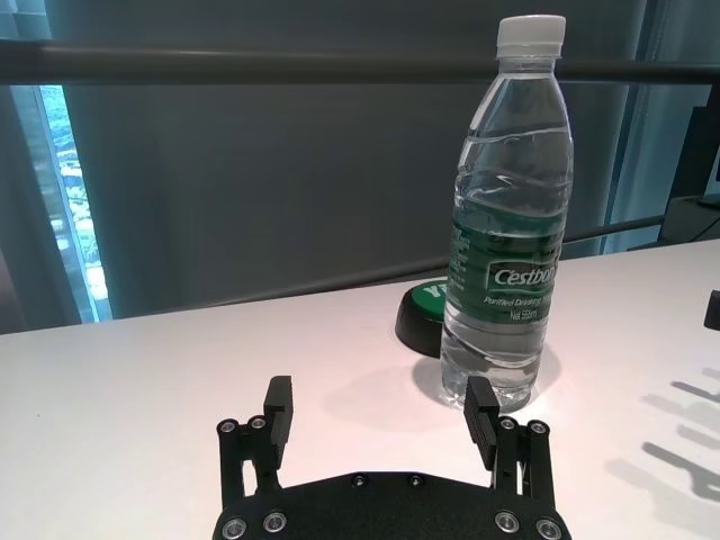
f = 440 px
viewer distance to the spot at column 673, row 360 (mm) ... 334
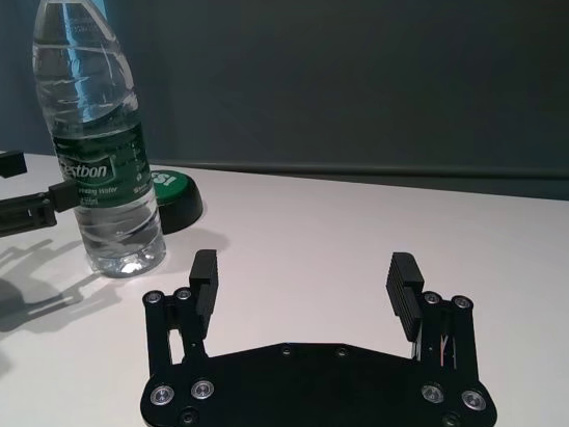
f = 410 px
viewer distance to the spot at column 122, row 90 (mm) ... 264
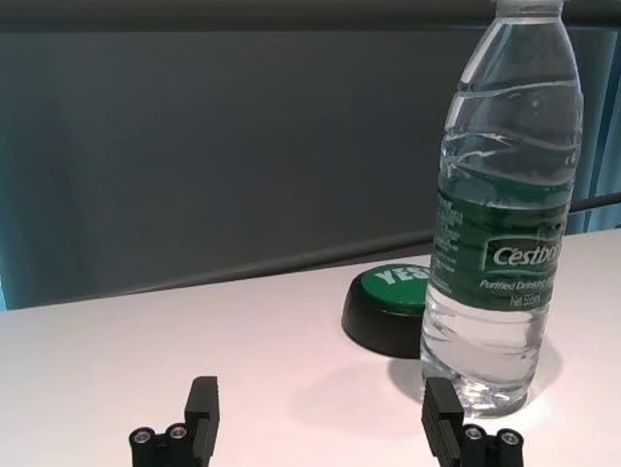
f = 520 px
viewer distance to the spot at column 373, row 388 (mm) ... 308
